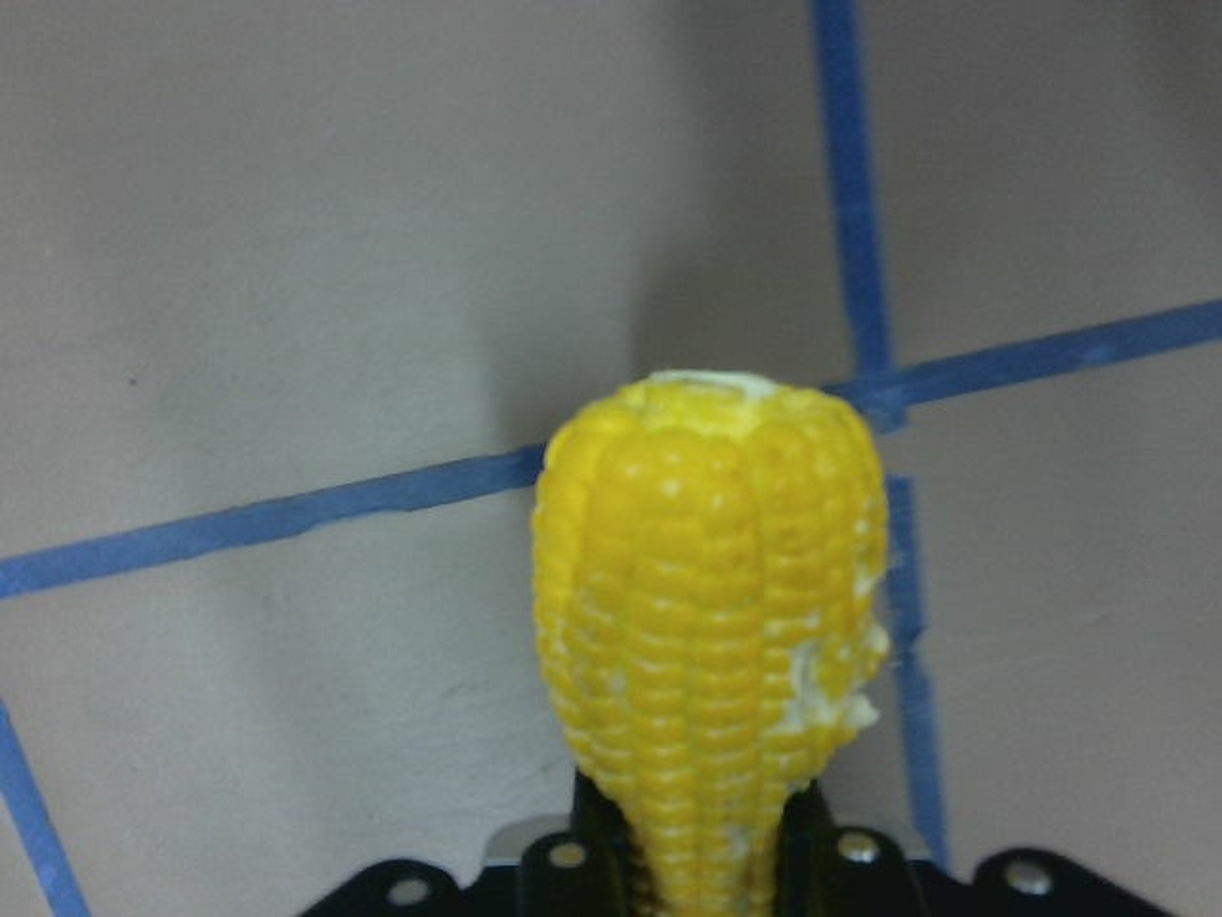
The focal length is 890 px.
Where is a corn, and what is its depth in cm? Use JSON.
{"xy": [713, 631], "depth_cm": 12.5}
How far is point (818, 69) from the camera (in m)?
0.191
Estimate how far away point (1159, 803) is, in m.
0.251
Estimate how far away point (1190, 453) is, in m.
0.220
